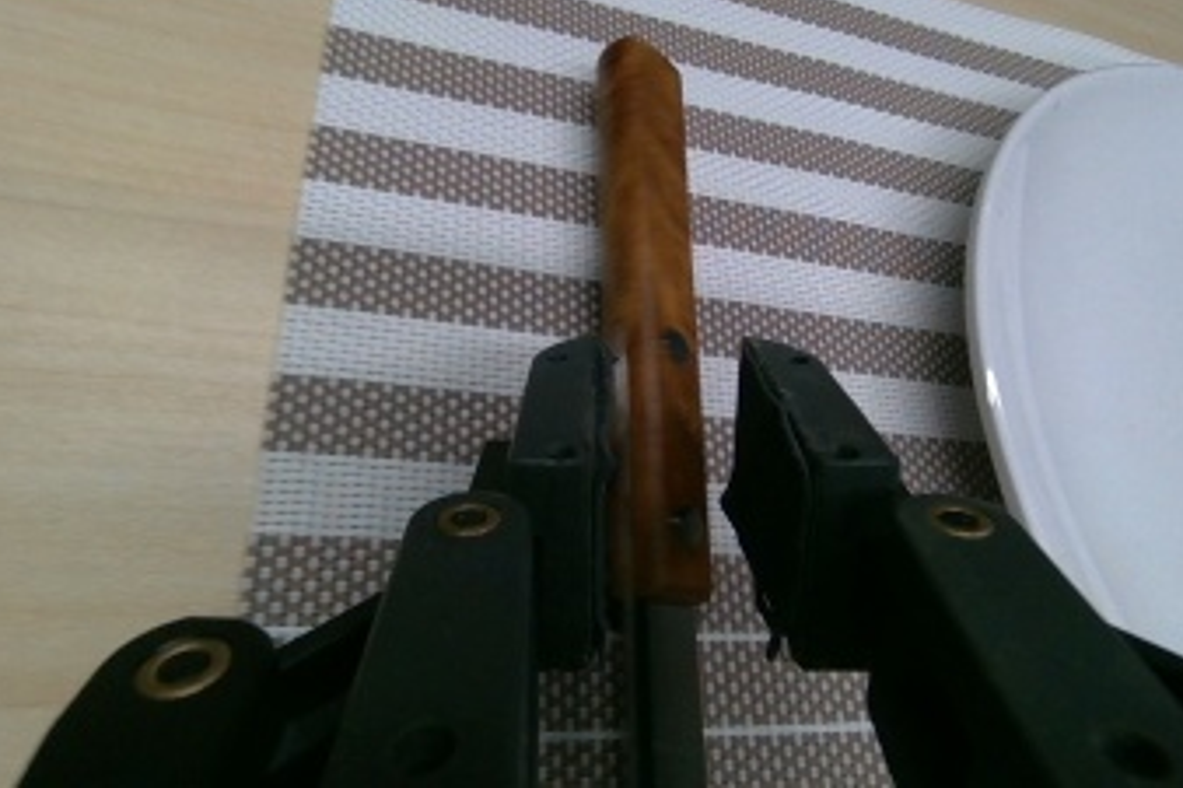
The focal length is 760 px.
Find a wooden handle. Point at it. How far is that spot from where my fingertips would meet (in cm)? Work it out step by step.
Where the fingertips would meet: at (673, 418), depth: about 11.4 cm
Wooden handle: at (656, 502), depth: about 9.0 cm
Forward = object depth - fingertip depth = 9.0 - 11.4 = -2.4 cm
Right of the fingertips: about -0.4 cm
Down from the fingertips: about 0.8 cm
Straight-line distance = sqrt(forward^2 + right^2 + down^2) = sqrt((-2.4)^2 + (-0.4)^2 + 0.8^2) = 2.6 cm
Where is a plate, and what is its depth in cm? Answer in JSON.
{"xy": [1156, 292], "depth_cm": 16.8}
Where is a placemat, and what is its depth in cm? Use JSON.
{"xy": [859, 78], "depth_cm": 17.6}
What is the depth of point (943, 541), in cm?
6.5
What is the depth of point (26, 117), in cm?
11.2
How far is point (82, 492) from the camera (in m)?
0.095
